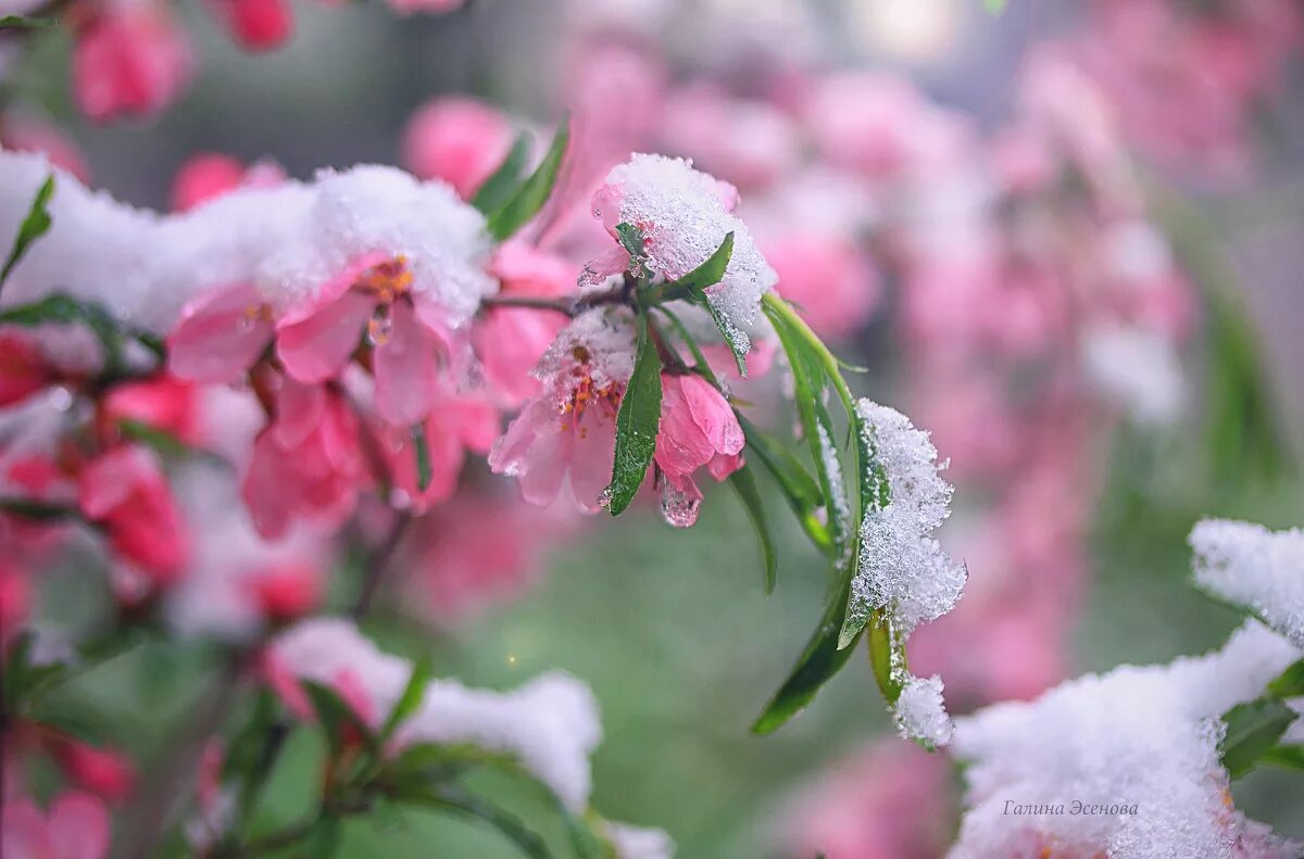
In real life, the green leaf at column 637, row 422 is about 22 millimetres long.
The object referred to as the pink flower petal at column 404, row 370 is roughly 16 millimetres long.
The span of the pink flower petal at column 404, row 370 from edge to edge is 8 millimetres.
